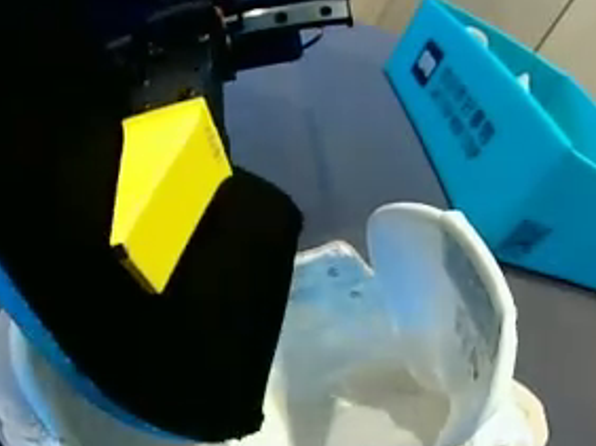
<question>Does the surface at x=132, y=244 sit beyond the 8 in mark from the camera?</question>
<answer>no</answer>
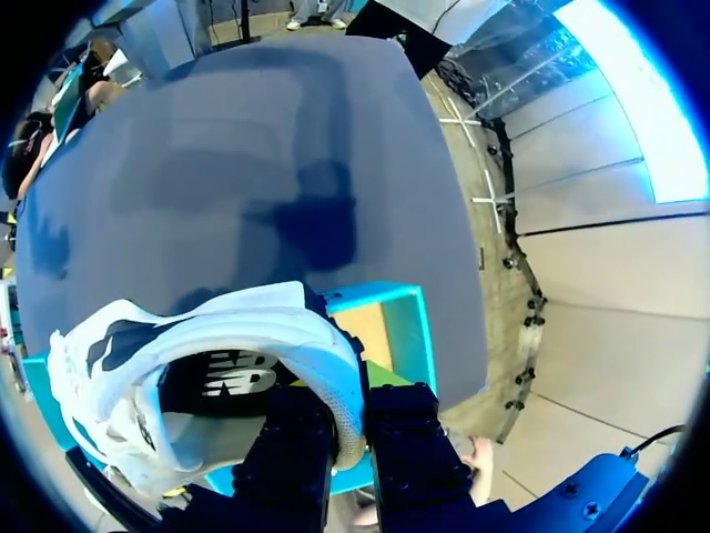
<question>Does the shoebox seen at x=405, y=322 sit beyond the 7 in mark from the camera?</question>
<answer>yes</answer>
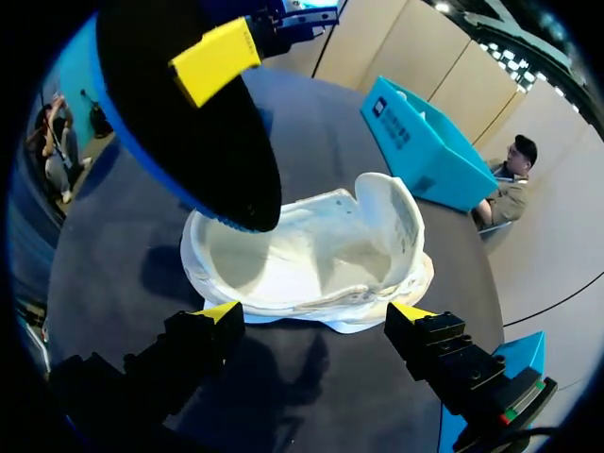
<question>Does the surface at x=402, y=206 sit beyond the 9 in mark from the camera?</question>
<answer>no</answer>
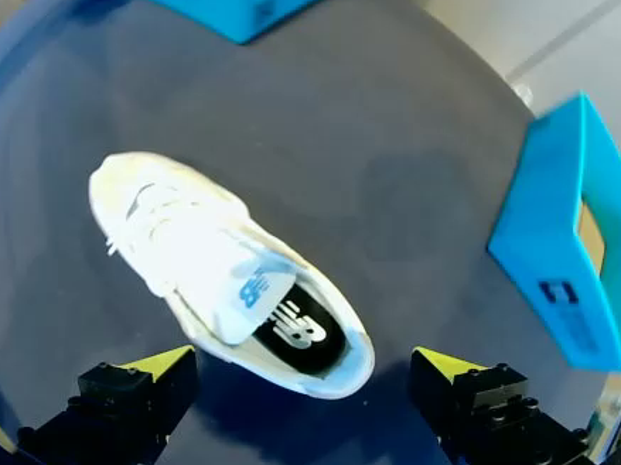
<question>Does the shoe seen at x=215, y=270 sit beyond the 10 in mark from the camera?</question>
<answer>no</answer>
